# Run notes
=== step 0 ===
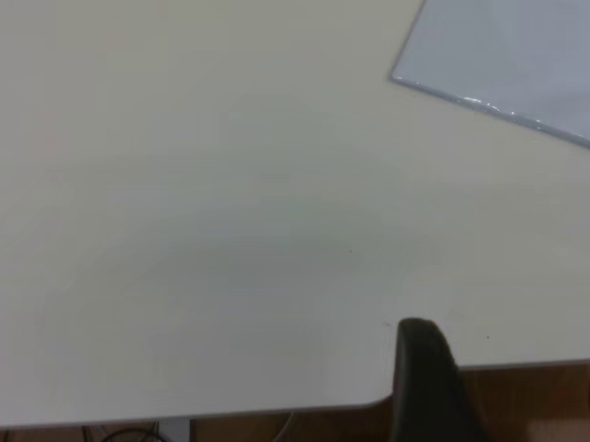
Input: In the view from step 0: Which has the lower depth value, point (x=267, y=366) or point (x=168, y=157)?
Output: point (x=267, y=366)
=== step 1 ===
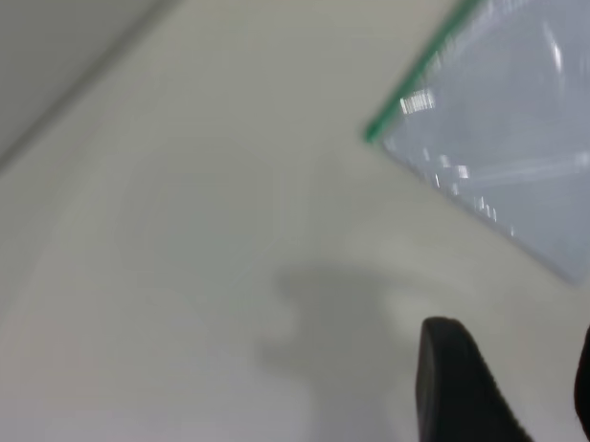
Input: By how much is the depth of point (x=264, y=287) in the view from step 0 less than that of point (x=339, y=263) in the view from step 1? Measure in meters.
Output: 0.075m
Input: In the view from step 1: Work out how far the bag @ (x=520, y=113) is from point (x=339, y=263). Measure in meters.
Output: 0.220m
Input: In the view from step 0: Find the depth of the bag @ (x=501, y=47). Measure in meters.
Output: 0.604m
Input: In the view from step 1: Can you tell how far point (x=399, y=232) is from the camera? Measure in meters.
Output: 0.563m
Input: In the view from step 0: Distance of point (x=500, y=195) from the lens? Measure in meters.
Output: 0.534m
